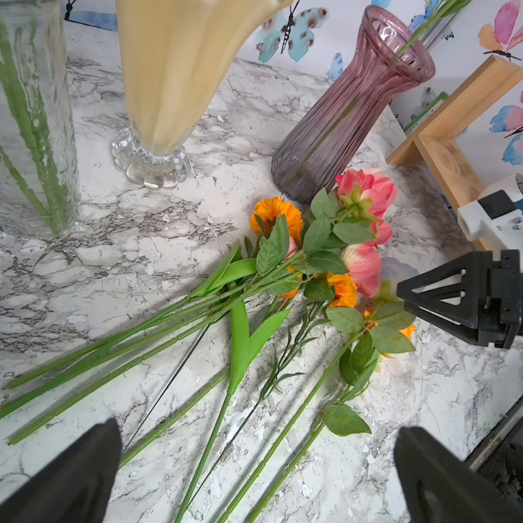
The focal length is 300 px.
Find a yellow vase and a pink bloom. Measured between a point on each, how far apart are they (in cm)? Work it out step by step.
Yellow vase: pixel (183, 39), depth ≈ 21.2 cm
Pink bloom: pixel (360, 257), depth ≈ 36.7 cm
Difference in the image plane ≈ 22.7 cm
Depth difference = 36.7 - 21.2 = 15.5 cm
Distance = √(difference in the image plane² + depth difference²) = √(22.7² + 15.5²) = 27.5 cm
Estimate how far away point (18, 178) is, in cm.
22.2
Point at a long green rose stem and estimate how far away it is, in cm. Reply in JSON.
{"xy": [333, 363], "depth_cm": 36.9}
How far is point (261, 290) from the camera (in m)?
0.34
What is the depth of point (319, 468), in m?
0.32
